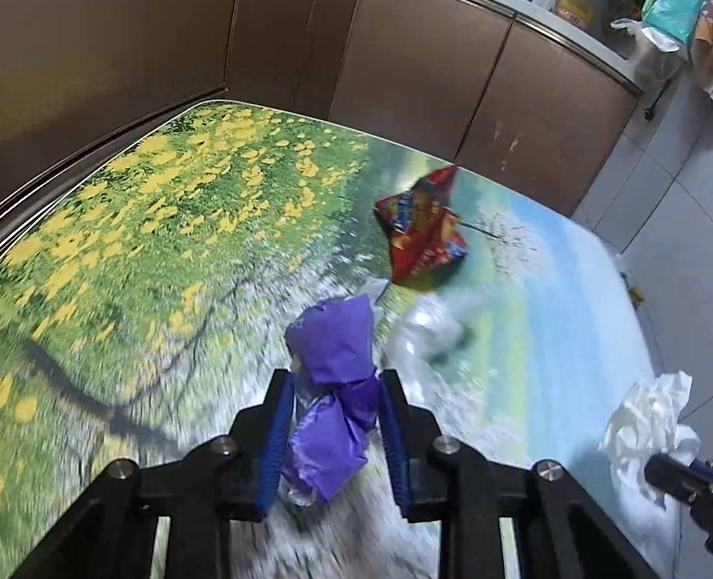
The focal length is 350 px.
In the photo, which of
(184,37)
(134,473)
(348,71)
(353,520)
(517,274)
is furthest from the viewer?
(348,71)

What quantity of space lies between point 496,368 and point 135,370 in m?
0.21

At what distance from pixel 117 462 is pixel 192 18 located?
0.53 meters

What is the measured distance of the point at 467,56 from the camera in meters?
0.82

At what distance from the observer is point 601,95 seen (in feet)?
2.40

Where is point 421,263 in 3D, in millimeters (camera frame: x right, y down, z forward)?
(43, -17, 230)

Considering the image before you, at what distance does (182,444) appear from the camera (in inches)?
5.32

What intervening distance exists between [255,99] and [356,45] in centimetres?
49.2

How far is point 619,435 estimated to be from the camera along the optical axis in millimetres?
133

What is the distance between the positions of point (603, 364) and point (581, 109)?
3.068ft

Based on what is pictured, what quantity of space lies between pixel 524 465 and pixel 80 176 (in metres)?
0.50

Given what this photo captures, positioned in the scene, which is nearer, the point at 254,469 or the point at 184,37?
the point at 254,469

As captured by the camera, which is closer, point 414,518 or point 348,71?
point 414,518

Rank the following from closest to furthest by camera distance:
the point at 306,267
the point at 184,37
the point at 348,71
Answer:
the point at 306,267
the point at 184,37
the point at 348,71

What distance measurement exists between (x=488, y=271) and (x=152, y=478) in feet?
0.90

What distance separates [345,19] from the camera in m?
0.80

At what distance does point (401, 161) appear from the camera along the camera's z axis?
37.3 centimetres

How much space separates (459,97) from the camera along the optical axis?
3.006 ft

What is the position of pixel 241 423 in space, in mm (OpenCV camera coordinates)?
(-32, 38, 89)

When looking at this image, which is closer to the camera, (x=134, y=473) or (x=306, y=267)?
(x=134, y=473)

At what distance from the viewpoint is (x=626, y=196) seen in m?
0.75

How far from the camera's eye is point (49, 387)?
12.5 cm

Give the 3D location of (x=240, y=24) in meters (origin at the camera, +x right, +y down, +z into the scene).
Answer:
(-0.189, -0.450, 0.443)
